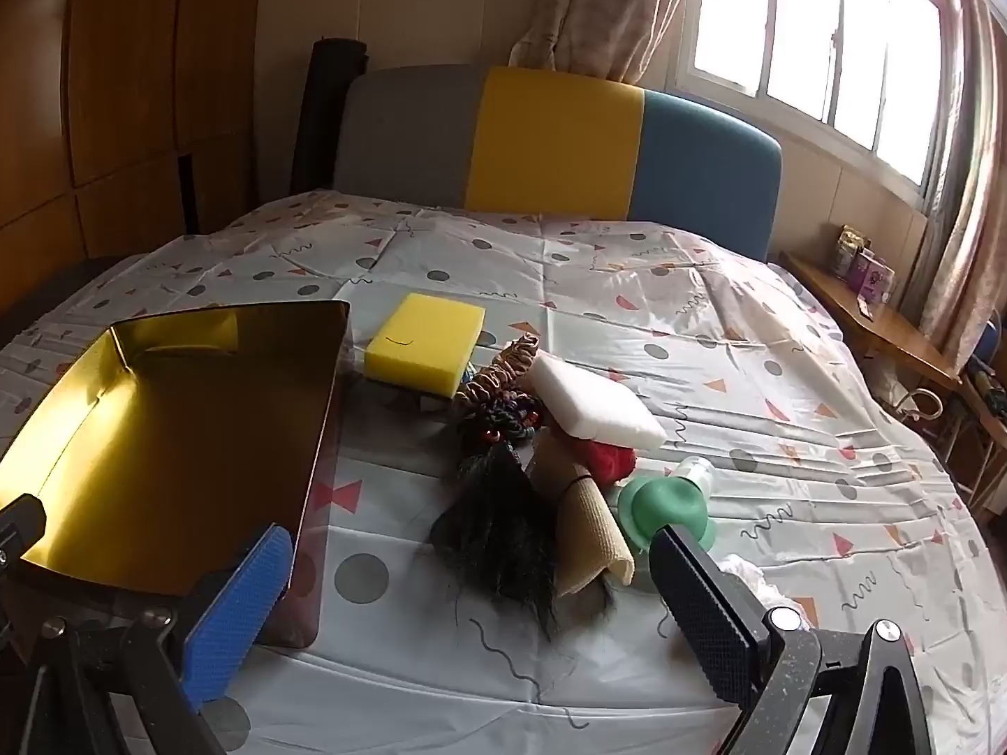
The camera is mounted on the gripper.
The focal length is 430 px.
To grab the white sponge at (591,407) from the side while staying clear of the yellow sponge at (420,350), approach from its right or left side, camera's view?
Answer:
right
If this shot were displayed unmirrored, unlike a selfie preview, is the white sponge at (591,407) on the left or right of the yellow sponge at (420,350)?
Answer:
right
